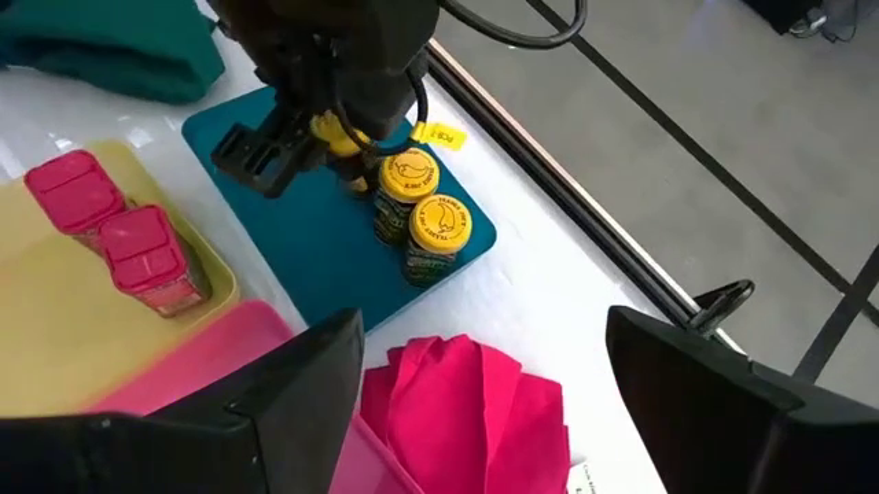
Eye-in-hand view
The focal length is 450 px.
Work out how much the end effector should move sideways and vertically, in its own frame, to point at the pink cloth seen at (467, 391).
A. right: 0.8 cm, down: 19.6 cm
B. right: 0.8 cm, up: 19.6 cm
A

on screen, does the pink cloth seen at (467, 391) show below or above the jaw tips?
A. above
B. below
B

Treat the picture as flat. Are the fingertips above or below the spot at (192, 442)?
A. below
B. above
B

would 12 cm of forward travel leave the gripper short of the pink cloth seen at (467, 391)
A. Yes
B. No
A

